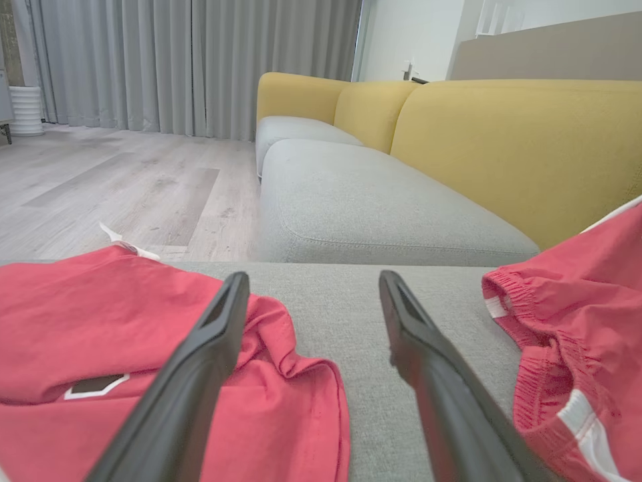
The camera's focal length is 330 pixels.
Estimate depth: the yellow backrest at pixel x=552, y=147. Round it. Approximately 75 centimetres.
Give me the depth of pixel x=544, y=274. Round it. Approximately 30 centimetres.
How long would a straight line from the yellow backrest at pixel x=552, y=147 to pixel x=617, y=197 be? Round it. Approximately 19 centimetres.
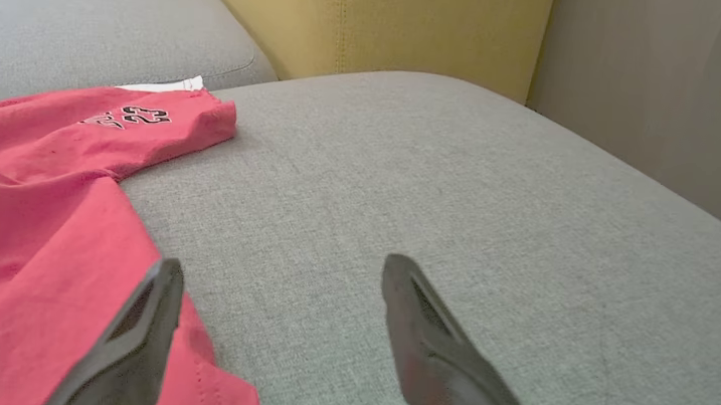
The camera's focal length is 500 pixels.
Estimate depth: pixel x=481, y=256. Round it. Approximately 24 centimetres.
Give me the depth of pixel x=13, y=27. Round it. Approximately 58 centimetres.
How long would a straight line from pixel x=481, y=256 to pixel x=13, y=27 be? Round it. Approximately 65 centimetres.
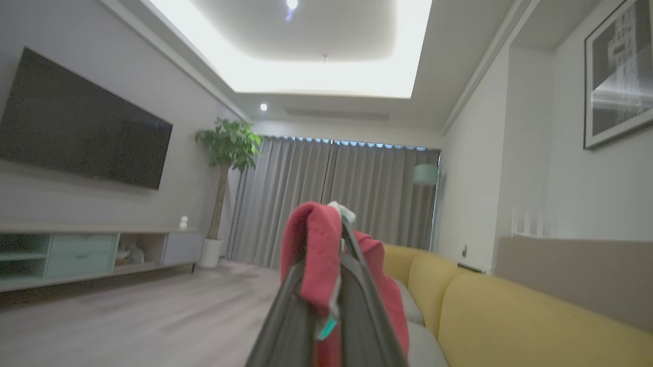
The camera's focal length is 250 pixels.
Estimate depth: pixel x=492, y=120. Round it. Approximately 177 centimetres.
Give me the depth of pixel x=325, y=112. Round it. Approximately 352 centimetres.
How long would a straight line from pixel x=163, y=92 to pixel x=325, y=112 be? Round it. Approximately 192 centimetres.
